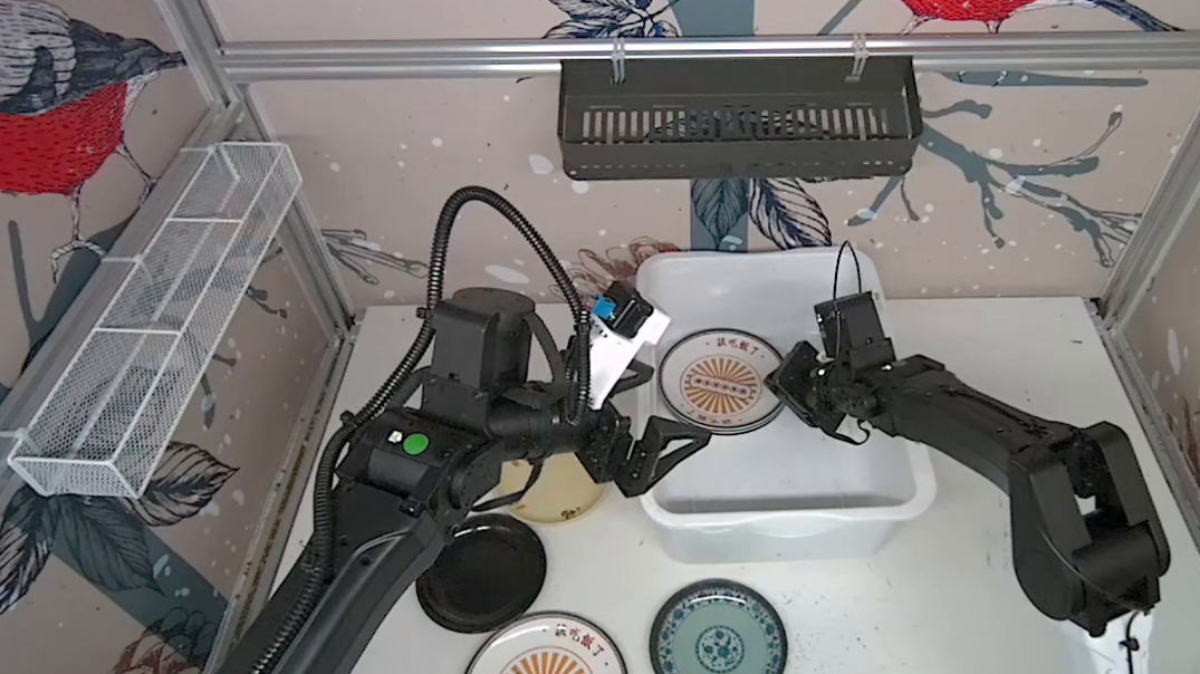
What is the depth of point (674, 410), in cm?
108.0
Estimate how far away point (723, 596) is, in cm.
93.5
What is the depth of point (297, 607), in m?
0.444
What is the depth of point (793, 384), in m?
0.939
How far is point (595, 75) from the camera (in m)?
0.939
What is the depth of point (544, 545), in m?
0.976
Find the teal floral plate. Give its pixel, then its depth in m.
(719, 646), 0.900 m
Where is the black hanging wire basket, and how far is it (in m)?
(618, 118), 0.955 m
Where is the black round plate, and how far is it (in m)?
(490, 575), 0.937 m
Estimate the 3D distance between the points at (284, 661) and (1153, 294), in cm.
120.2
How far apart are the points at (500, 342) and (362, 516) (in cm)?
14.4
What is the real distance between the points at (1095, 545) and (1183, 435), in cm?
63.6
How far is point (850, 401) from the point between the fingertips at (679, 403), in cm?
20.0
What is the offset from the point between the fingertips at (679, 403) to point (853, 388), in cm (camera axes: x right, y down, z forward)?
17.2, -1.2, 10.1
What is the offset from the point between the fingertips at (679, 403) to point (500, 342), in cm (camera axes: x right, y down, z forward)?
-12.0, -4.6, -15.4
